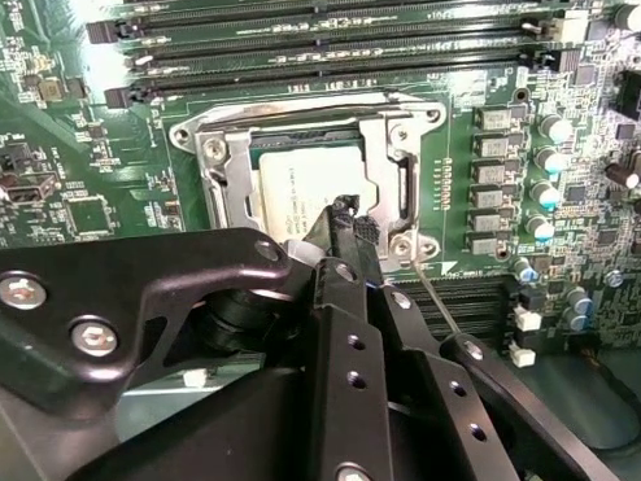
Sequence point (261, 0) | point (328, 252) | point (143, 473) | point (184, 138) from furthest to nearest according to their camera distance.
1. point (184, 138)
2. point (261, 0)
3. point (328, 252)
4. point (143, 473)

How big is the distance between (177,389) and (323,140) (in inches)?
5.35

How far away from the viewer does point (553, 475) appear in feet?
0.309

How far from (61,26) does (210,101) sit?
0.183 ft

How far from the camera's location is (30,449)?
0.062 meters

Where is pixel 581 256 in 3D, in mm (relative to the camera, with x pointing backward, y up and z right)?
(-222, -7, 112)

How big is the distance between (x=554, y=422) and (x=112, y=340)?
8.7cm

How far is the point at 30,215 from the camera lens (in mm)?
208

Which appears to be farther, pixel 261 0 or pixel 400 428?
pixel 261 0

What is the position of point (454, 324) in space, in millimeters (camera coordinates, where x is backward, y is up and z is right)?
(-234, -38, 61)

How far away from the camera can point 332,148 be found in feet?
0.628

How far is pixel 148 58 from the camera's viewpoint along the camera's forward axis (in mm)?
178

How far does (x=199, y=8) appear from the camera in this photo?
17.3 cm

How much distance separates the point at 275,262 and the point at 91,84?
0.397 feet

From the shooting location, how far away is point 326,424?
0.237ft

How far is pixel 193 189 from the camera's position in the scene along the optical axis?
0.672 ft

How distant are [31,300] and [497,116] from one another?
0.165 meters

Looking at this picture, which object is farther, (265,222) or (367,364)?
(265,222)

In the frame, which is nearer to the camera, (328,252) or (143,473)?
(143,473)

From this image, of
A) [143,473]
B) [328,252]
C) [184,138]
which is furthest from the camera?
[184,138]

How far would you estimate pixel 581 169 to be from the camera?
20.4 cm

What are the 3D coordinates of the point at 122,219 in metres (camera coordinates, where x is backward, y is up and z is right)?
(-0.210, 0.009, -0.082)

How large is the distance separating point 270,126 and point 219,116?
0.062 ft
